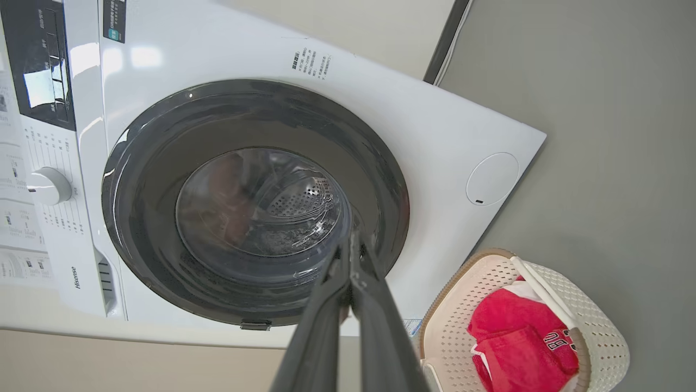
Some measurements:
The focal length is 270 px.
How much distance separates the camera from the point at (408, 167)? Reply in plain English.
Answer: The camera is 396 millimeters from the point at (408, 167).
Determine the distance from the point at (126, 147) to the point at (102, 129). Reply in plain English.
Answer: It's about 54 millimeters.
What is the distance between the camera and the point at (125, 32)? Reply in plain English.
Answer: Approximately 292 millimeters.
From this vantage point, how far off is the point at (263, 51)? Reply in plain English.
Answer: About 318 millimeters.
Which would the camera see as farther away: the point at (437, 232) or the point at (85, 63)? Reply in plain English.
Answer: Probably the point at (437, 232).
how far apart the point at (437, 232) and the point at (85, 63)
Reply in plain English.
Answer: approx 544 millimeters
